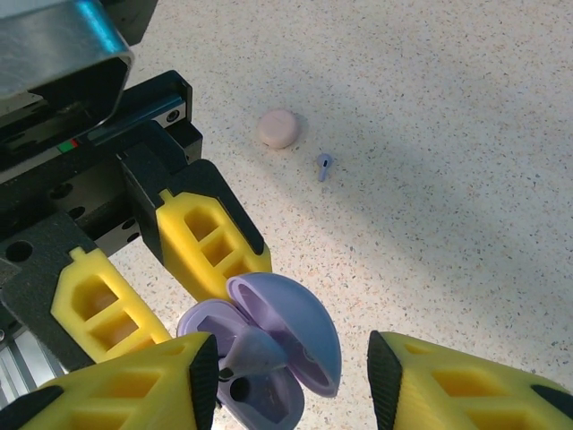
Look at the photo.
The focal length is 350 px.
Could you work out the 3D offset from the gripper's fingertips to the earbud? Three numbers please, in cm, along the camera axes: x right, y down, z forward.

(-1.1, 0.7, 1.5)

